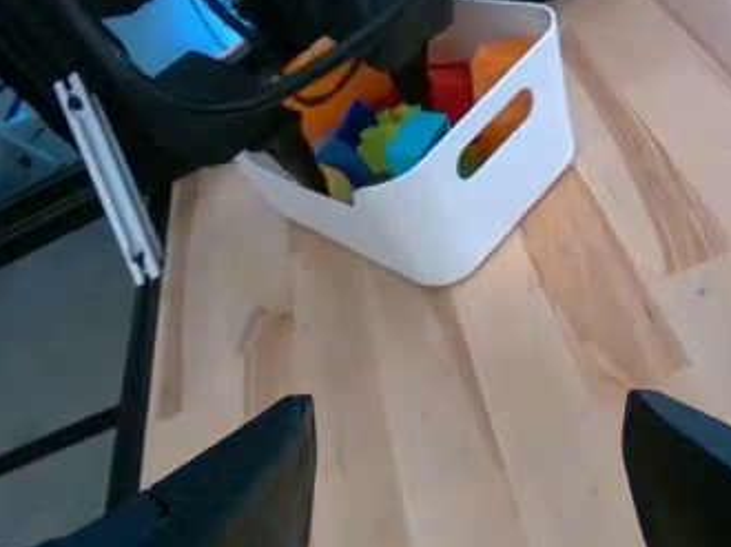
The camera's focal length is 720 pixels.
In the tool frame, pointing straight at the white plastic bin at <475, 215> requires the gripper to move down.
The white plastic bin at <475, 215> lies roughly 241 millimetres from the fingertips.
